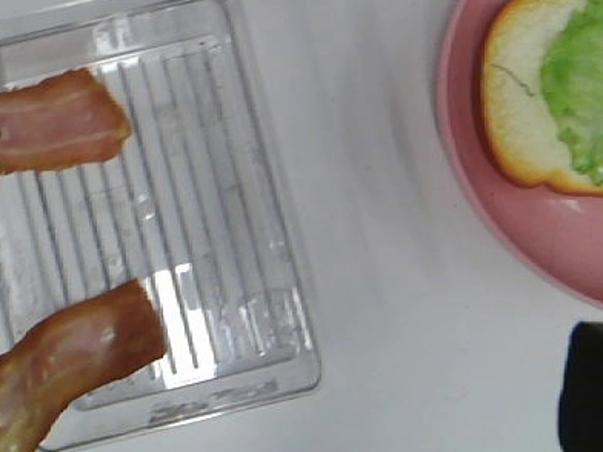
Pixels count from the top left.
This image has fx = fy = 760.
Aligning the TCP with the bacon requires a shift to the left.
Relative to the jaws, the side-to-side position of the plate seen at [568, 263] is 155 mm right.
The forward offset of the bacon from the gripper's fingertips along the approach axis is 267 mm.
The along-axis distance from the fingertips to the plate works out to 231 mm.
